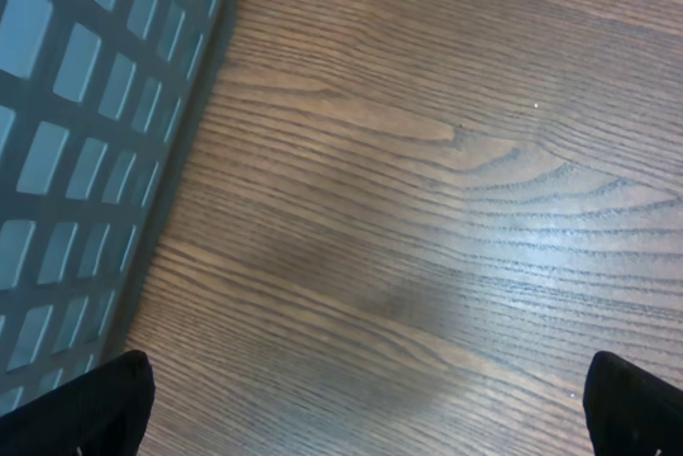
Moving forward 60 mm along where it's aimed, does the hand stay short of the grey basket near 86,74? Yes.
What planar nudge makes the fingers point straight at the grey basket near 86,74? 99 mm left and 58 mm up.
